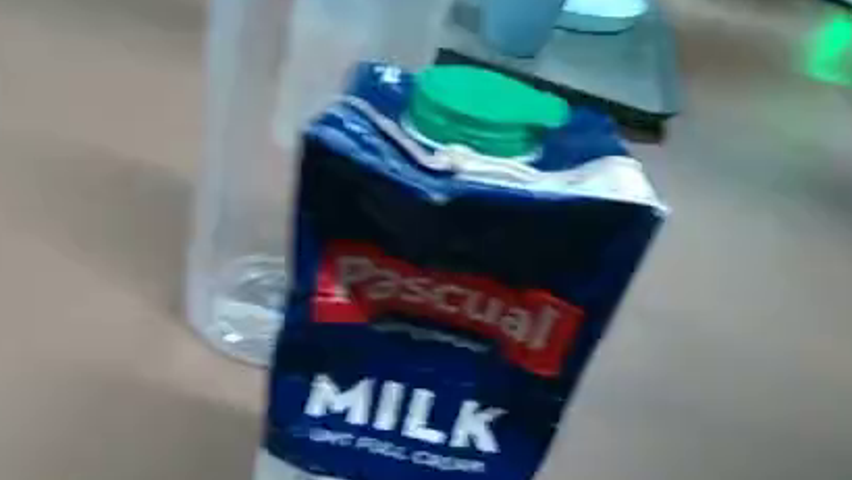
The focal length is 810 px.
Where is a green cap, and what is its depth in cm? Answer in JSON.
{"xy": [474, 109], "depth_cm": 17.9}
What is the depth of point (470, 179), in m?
0.152
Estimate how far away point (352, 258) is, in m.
0.164
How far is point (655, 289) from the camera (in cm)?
49.3
